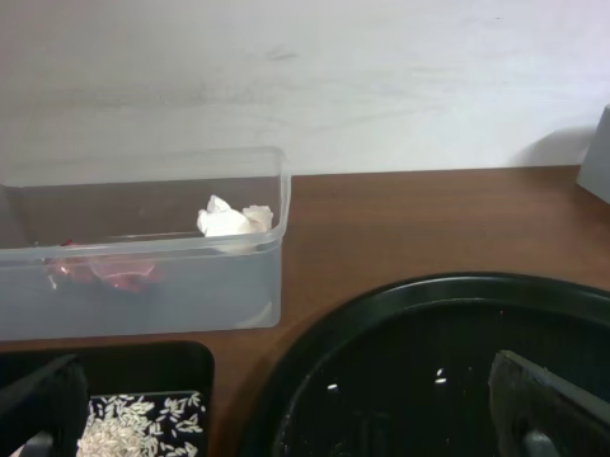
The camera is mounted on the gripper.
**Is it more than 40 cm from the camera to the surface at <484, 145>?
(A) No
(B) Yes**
B

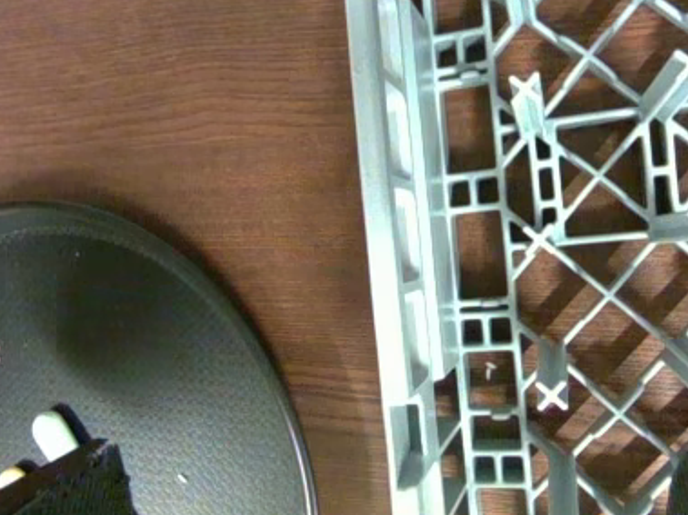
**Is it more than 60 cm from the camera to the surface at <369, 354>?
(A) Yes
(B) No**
B

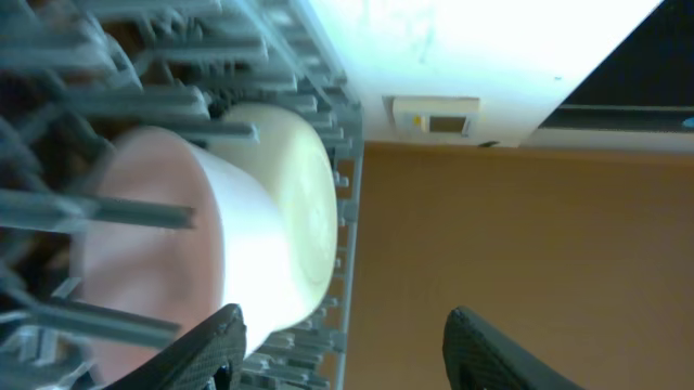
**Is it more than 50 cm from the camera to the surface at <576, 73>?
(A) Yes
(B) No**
B

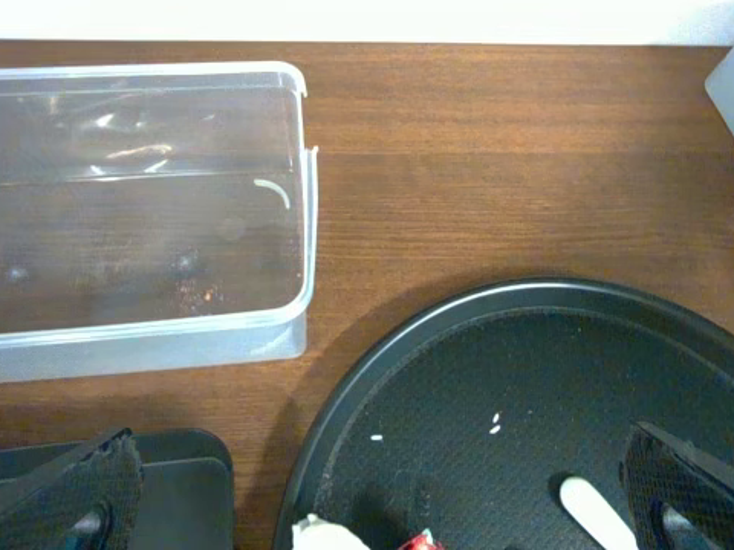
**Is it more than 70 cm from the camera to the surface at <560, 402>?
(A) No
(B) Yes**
A

